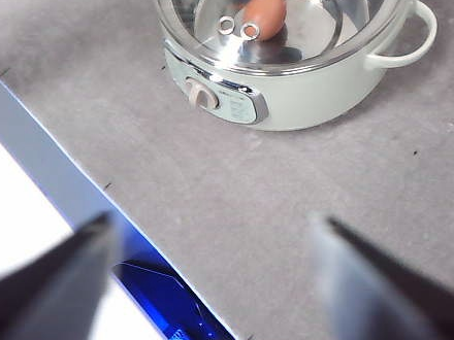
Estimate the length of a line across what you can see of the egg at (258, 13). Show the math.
Real size ≈ 4.3 cm
Edge pixels: (243, 12), (285, 17)
Size in pixels = √((285 − 243)² + (17 − 12)²) = 42 px
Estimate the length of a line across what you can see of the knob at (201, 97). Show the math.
Real size ≈ 3.6 cm
Edge pixels: (186, 82), (212, 108)
Size in pixels = √((212 − 186)² + (108 − 82)²) = 37 px
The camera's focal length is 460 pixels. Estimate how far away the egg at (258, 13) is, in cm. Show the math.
Depth = focal length × real size ÷ size in pixels = 460 × 4.3 ÷ 42 = 47.1 cm
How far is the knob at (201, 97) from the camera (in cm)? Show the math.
Depth = focal length × real size ÷ size in pixels = 460 × 3.6 ÷ 37 = 44.8 cm
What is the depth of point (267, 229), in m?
0.470
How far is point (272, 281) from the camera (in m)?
0.449
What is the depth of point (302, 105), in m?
0.428
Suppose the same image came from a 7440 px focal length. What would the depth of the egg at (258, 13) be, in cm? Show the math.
Depth = focal length × real size ÷ size in pixels = 7440 × 4.3 ÷ 42 = 761.7 cm
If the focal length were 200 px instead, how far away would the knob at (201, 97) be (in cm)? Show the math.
Depth = focal length × real size ÷ size in pixels = 200 × 3.6 ÷ 37 = 19.5 cm
